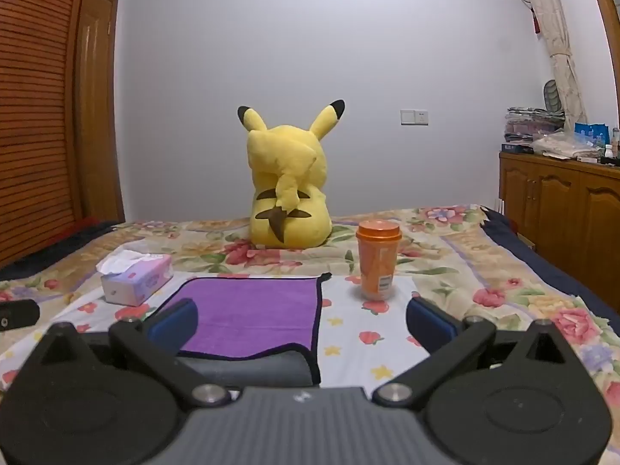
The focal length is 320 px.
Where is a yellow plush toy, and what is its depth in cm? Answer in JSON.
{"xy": [286, 157], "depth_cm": 82.9}
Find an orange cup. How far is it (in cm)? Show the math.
Position in the image: (379, 237)
Edge pixels: (359, 260), (396, 260)
Apparent size = 396 - 359 = 37 px
Physical size ≈ 6.6 cm
Distance = focal length * physical size / apparent size = 320 * 6.6 / 37 = 57.1 cm
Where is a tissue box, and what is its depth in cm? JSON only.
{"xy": [130, 288], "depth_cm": 53.1}
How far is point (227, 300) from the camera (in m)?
0.573
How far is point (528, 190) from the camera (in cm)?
142.9
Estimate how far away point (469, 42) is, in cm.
156.4
